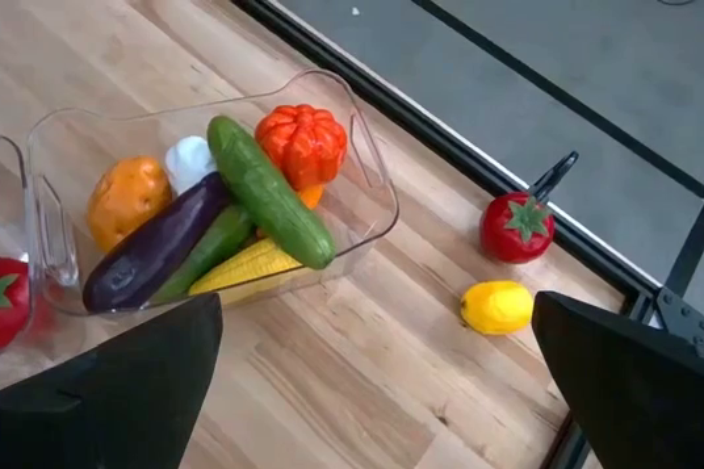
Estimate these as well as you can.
Question: Which image direction, right or left, takes a centred tool away from the eggplant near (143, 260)?
Answer: right

Question: Suppose the lemon and the eggplant swapped positions. From the camera's view, which side of the lemon would the eggplant sit on, right or left?
Answer: right

Question: Tap the lemon on its left side, camera view. Does the lemon end up farther or closer, relative to the green cucumber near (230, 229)?
Answer: farther

Question: Would you be wrong to say the green cucumber is in neither the centre nor the left of the picture?
Answer: yes

